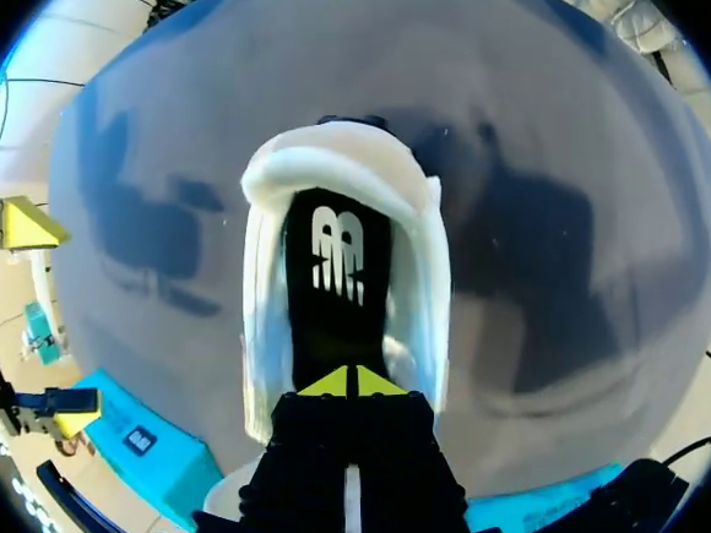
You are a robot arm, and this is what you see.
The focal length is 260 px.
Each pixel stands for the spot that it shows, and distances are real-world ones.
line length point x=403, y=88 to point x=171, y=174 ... 0.221 m
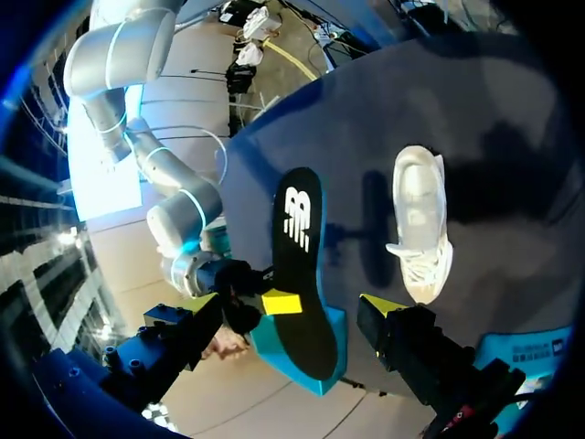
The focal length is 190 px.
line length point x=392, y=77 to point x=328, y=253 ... 0.465 m
